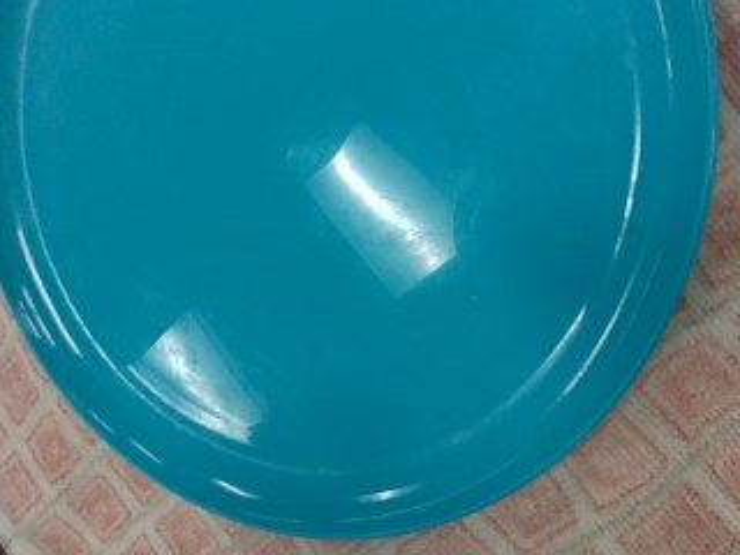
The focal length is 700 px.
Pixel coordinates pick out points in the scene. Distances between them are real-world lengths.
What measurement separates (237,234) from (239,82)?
0.03m

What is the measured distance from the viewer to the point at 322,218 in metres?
0.15

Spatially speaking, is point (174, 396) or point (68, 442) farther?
point (68, 442)

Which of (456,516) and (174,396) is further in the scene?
(174,396)

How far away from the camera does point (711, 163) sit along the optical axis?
11.6 cm

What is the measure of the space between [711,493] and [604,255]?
1.96 inches

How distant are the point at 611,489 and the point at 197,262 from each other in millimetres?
104

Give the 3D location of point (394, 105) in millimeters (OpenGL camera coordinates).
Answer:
(2, 35, -144)

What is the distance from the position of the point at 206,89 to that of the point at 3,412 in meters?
0.13

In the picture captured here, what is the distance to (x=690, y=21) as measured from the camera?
0.377 ft

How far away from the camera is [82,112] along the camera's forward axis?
0.578 ft

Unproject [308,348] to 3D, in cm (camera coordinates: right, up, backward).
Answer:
(-1.7, -1.6, -16.1)

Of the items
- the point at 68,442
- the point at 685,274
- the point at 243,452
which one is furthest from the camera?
the point at 68,442

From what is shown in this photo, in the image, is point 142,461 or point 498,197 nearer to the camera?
point 498,197

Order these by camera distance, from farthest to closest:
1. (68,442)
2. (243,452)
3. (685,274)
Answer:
(68,442)
(243,452)
(685,274)

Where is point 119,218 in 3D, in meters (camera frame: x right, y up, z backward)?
(-0.066, 0.014, -0.177)

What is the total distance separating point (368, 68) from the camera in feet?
0.47

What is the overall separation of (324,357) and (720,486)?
8.3cm

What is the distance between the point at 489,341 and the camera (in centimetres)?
14.3

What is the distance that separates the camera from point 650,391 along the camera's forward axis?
0.13 meters

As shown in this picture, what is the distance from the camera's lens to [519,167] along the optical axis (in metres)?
0.14

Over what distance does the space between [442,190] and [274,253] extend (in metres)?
0.04

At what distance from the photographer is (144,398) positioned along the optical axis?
0.18 metres
